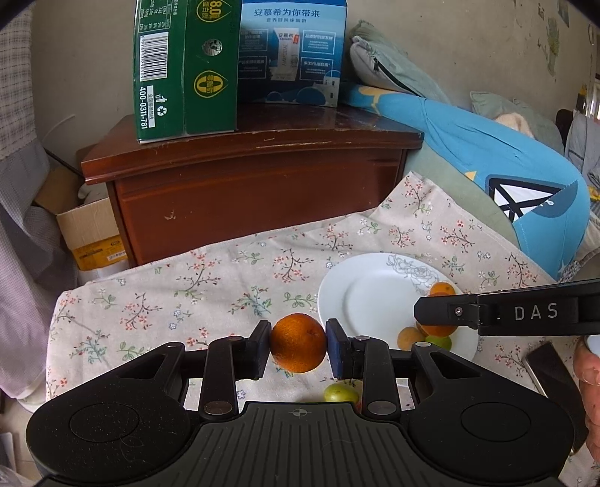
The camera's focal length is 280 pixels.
Relative to the camera, the white plate at (x=368, y=296) sits at a depth of 33.7 centimeters.
Relative to the camera, the blue cushion at (x=499, y=157) sits at a depth of 29.4 centimeters.
Relative to the camera, the blue carton at (x=291, y=56) sits at a depth of 45.0 centimeters.
Relative to the camera, the brown wooden cabinet at (x=259, y=180) sits at a depth of 35.2 centimeters.
Relative to the camera, the cardboard box at (x=92, y=232) sits at a depth of 38.6 centimeters.
Relative to the camera, the green carton at (x=180, y=71) sits at a depth of 22.1 centimeters.
